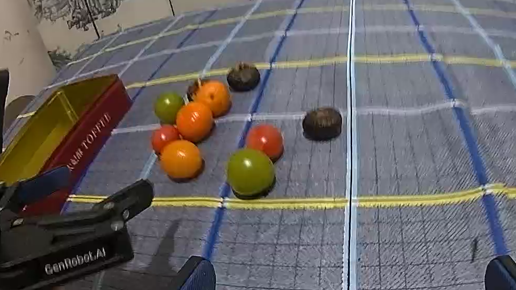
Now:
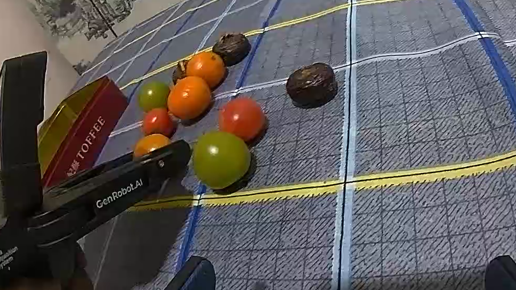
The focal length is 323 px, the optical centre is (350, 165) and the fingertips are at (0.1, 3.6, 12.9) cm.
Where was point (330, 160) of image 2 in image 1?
[337, 183]
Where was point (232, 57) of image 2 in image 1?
[245, 85]
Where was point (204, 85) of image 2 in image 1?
[209, 113]
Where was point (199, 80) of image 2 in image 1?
[205, 107]
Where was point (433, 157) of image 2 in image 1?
[415, 189]
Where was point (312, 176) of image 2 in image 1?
[324, 193]
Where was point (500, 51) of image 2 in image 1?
[467, 117]
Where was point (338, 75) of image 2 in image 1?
[343, 119]
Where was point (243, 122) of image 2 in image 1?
[269, 144]
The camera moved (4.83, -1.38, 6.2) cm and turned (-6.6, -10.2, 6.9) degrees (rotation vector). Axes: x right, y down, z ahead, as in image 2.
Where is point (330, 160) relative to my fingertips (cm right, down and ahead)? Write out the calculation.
Match in image 1: (337, 183)
Lens distortion: small
Without the rotation = (337, 183) rotated by (6.6, 10.2, -6.9) degrees = (395, 144)
Disparity in x = 395 - 330 = 65 px
Pixels from centre = 395 - 350 = 45 px
Depth = (focal length * move right - pixels from centre * move ahead) / disparity = (323 * 4.83 - 45 * 6.2) / 65 = (1560.09 - 279) / 65 = 1281.09 / 65 = 19.7 cm
Right of the camera = (x - centre x) * depth / focal length = (330 - 350) * 19.7 / 323 = -1.2 cm
Down from the camera = (y - centre y) * depth / focal length = (160 - 165) * 19.7 / 323 = -0.3 cm
From the fingertips = (right, down, depth) - fingertips = (-1.2, -0.3, 19.7) - (0.1, 3.6, 12.9) = (-1.3, -3.9, 6.8) cm
Would closing now pinch that exact spot? no
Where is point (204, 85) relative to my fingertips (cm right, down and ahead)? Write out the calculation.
Match in image 1: (209, 113)
Lens distortion: too large to triangulate
Depth by eye ~ 25.4 cm
Right of the camera ~ -12.7 cm
Down from the camera ~ -6.9 cm
From the fingertips = (right, down, depth) - fingertips = (-12.7, -6.9, 25.4) - (0.1, 3.6, 12.9) = (-12.8, -10.5, 12.5) cm
Would closing now pinch that exact spot? no
